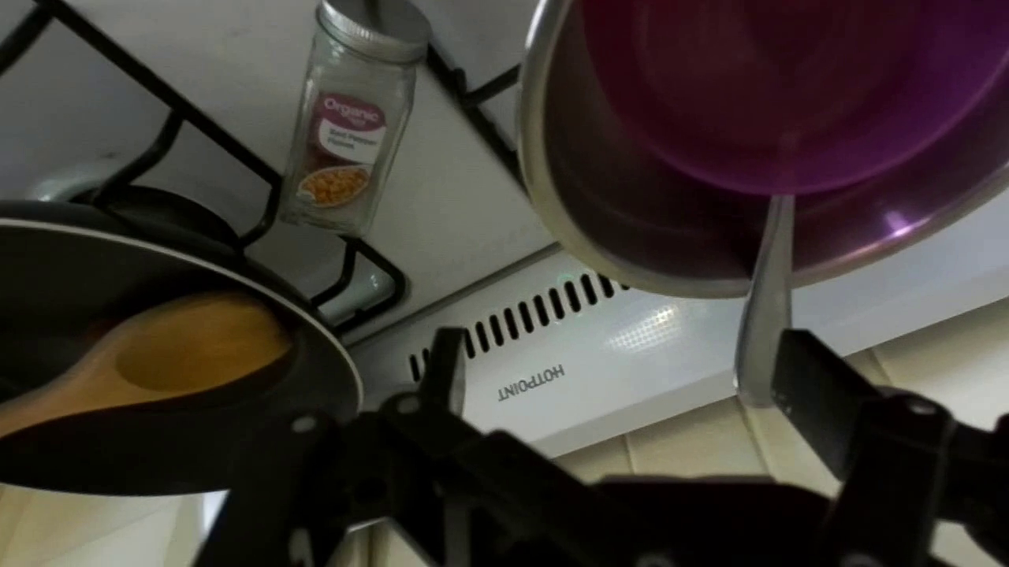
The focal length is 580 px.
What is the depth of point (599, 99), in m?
0.192
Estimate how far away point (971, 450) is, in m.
0.110
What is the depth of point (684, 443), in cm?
38.3
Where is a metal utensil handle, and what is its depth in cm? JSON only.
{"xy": [766, 307], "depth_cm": 21.3}
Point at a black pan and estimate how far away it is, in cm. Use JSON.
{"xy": [117, 457], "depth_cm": 38.6}
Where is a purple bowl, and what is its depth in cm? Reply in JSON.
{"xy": [773, 87], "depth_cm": 19.9}
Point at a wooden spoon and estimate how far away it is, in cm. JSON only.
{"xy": [197, 339], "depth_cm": 32.3}
